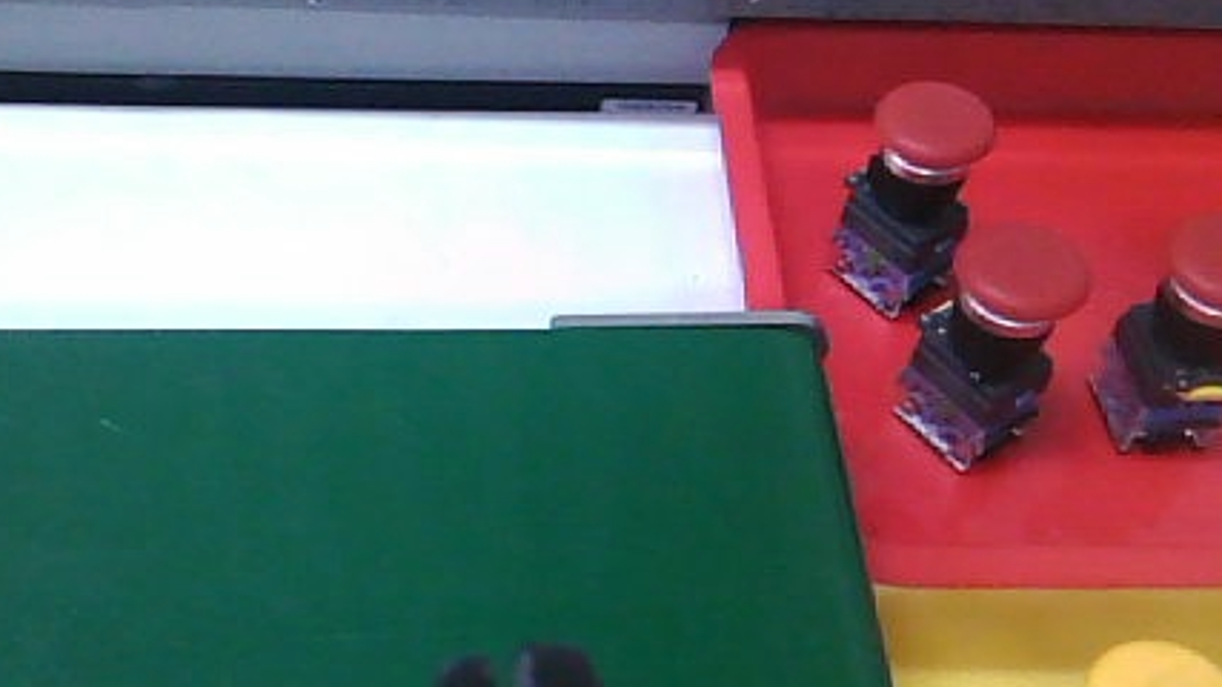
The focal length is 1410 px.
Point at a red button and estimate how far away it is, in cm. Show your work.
Location: (1023, 276)
Opposite edges: (957, 279), (1088, 279)
Size in pixels = 1088 − 957 = 131 px
True size ≈ 3.6 cm
Depth = focal length × true size / size in pixels = 1410 × 3.6 / 131 = 38.7 cm
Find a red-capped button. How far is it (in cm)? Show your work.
Location: (934, 127)
Opposite edges: (877, 127), (994, 127)
Size in pixels = 994 − 877 = 117 px
True size ≈ 3.6 cm
Depth = focal length × true size / size in pixels = 1410 × 3.6 / 117 = 43.4 cm
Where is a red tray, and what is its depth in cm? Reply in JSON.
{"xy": [1131, 127], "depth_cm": 55.4}
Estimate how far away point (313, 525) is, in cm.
35.7
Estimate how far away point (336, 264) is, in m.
0.508
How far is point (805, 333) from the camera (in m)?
0.399
